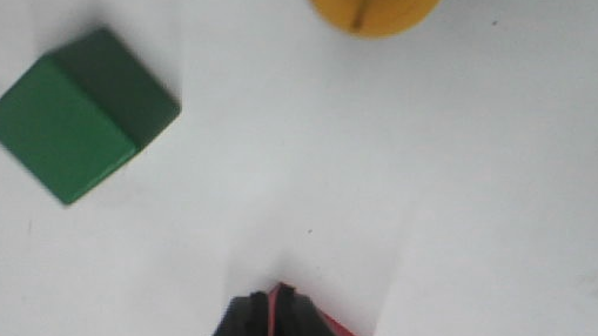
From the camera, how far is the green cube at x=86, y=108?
21.0 centimeters.
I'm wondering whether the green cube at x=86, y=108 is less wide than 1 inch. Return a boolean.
False
